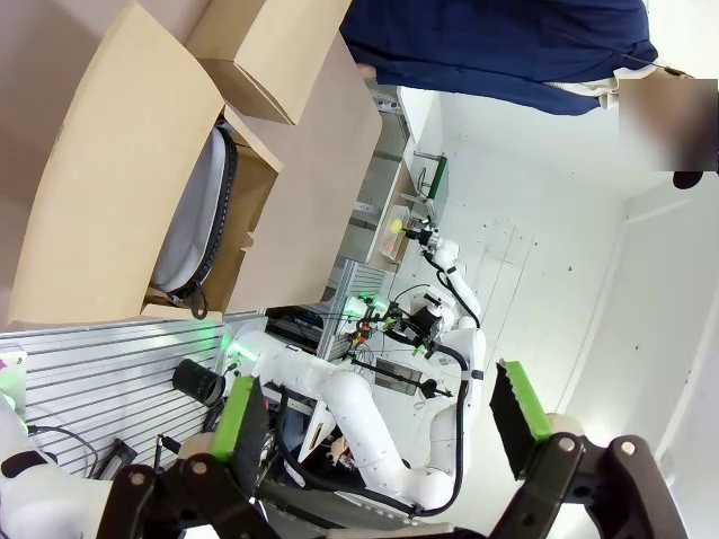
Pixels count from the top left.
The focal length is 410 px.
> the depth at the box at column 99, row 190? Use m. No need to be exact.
0.26
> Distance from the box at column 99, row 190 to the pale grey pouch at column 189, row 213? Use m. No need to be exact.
0.18
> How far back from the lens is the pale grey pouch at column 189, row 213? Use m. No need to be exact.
0.44
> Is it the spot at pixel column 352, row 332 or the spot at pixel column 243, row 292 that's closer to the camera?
spot at pixel column 243, row 292
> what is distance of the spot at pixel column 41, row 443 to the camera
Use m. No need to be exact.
0.49
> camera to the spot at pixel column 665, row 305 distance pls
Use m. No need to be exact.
2.30
